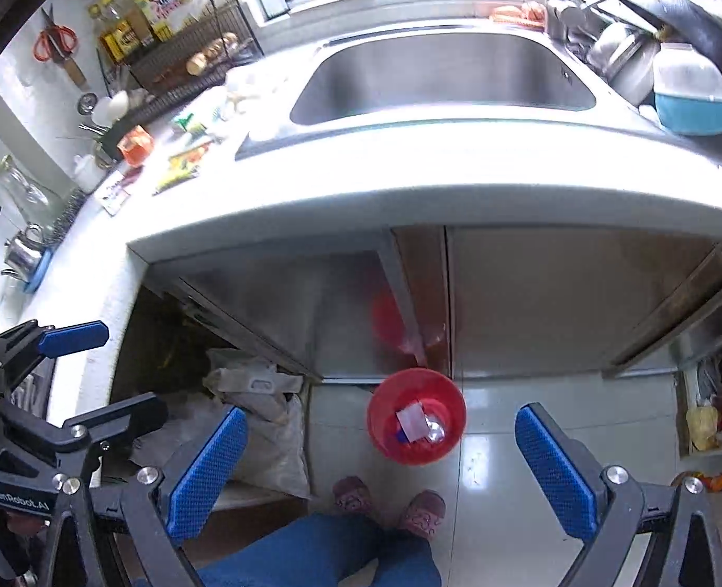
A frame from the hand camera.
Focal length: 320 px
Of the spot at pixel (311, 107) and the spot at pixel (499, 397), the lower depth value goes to the spot at pixel (311, 107).
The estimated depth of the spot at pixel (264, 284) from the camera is 37 centimeters.
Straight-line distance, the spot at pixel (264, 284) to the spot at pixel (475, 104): 49 centimeters.
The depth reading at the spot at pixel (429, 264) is 32 centimeters.
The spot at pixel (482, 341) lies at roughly 52 centimeters from the camera.
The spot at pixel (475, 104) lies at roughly 50 centimeters from the camera.
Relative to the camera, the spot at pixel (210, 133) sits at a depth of 36 centimeters.
